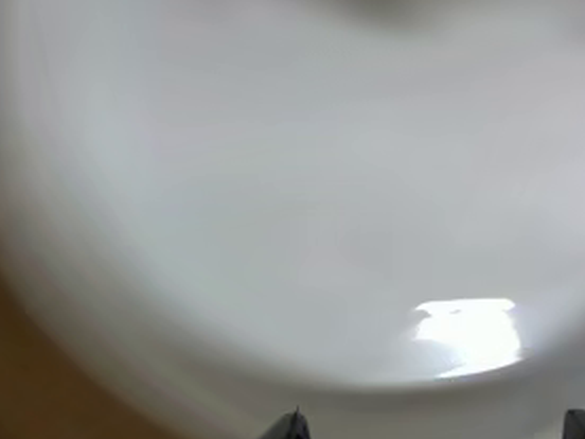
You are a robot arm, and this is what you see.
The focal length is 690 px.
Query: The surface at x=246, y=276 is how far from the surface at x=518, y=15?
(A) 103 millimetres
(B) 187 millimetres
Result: A
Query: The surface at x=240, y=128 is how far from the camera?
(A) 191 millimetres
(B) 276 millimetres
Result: A
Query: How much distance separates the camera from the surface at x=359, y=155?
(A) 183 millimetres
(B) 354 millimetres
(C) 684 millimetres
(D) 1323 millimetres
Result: A
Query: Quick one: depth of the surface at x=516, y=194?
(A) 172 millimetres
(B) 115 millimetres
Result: A
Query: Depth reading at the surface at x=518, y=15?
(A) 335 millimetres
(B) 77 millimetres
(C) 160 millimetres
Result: C
